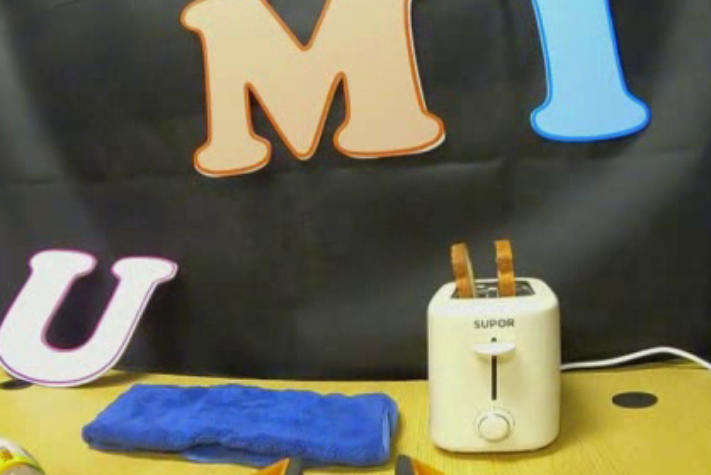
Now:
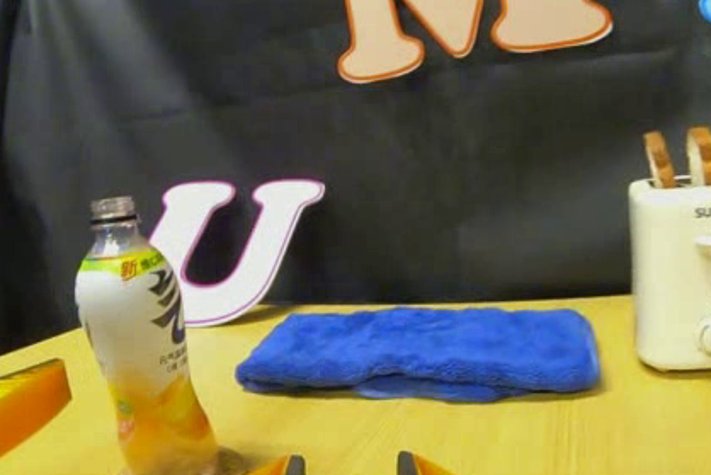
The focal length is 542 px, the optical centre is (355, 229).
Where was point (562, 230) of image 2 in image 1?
[387, 321]
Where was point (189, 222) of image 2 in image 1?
[52, 288]
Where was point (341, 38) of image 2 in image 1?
[199, 131]
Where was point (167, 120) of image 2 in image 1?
[39, 186]
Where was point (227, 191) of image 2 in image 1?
[88, 262]
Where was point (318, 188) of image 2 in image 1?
[171, 267]
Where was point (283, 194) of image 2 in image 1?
[139, 270]
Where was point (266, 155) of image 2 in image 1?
[126, 231]
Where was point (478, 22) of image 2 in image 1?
[323, 127]
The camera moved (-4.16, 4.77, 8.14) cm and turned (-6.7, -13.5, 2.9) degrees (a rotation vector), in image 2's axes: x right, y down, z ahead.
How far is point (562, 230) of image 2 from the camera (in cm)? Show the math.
Same point in image 1: (387, 321)
Lens distortion: too large to triangulate
Estimated depth ~ 68.0 cm
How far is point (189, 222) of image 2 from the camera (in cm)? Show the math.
Same point in image 1: (52, 288)
Lens distortion: too large to triangulate
Estimated depth ~ 88.2 cm
